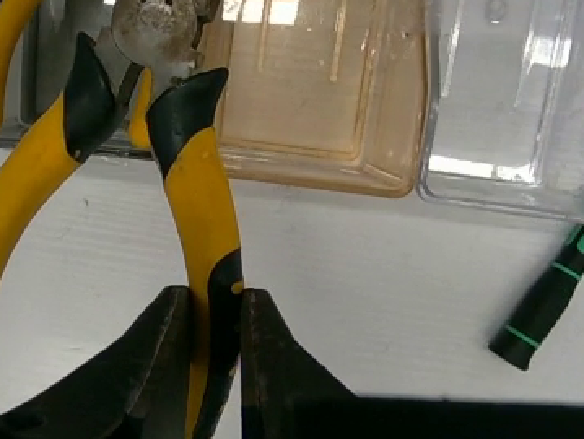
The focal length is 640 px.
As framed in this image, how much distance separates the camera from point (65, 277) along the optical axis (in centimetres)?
28.1

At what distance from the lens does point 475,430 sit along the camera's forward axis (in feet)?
0.11

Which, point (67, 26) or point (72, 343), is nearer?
point (67, 26)

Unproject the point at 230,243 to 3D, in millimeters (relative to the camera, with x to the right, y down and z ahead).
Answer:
(-13, 5, 133)

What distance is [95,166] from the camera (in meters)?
0.28

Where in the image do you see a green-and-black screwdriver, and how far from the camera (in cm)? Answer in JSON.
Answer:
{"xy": [552, 301], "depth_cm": 28.7}

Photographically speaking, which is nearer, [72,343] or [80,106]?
[80,106]

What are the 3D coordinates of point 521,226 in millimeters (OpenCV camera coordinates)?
(102, 3, 295)

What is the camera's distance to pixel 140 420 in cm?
7.4

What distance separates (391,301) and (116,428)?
238 millimetres

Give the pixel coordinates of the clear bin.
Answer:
[552, 25]

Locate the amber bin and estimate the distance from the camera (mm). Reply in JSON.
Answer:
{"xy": [324, 10], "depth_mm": 275}

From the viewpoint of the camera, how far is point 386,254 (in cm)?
29.1

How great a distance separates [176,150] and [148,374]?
52 millimetres

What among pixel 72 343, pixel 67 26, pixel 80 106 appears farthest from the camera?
pixel 72 343

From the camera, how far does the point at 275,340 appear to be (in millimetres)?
107

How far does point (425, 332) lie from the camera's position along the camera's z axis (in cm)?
29.8

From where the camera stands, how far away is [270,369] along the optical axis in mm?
93

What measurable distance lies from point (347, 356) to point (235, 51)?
0.481ft

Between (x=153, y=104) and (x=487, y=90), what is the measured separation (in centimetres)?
19.5
